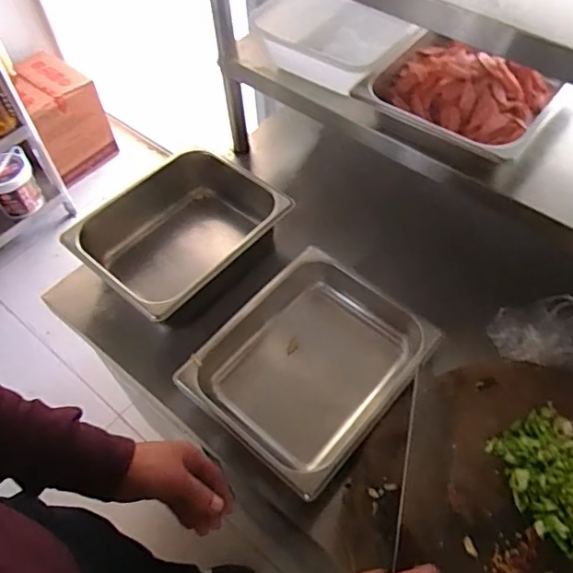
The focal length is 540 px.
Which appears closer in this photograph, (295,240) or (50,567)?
(50,567)

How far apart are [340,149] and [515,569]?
809mm

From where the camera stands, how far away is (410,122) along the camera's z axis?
30.89 inches

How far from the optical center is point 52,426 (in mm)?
544

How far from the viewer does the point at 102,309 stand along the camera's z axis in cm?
98.7

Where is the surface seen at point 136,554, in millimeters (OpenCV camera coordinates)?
(-363, 649, 1312)

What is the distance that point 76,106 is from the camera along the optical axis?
6.388ft

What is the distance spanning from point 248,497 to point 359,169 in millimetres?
862

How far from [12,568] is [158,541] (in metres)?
1.014

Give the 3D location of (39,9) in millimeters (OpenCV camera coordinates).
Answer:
(-1090, -1220, 2385)

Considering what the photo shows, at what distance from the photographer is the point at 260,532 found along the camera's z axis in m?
1.362

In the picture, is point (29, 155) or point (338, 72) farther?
point (29, 155)

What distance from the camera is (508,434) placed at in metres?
0.715

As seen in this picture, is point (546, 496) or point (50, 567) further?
point (546, 496)

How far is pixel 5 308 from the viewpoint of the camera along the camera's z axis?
185.5 centimetres

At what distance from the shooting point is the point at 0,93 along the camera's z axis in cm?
163.9

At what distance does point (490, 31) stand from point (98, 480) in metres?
0.668

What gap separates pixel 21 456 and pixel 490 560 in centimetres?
54.0

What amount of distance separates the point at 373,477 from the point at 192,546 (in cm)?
81.2

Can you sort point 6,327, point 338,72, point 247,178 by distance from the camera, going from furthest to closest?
point 6,327 → point 247,178 → point 338,72

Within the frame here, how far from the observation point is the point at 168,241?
1.030m

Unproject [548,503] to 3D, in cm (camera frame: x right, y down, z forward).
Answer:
(31.9, 26.4, 65.9)

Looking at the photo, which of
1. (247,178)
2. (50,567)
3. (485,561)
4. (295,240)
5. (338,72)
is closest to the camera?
(50,567)
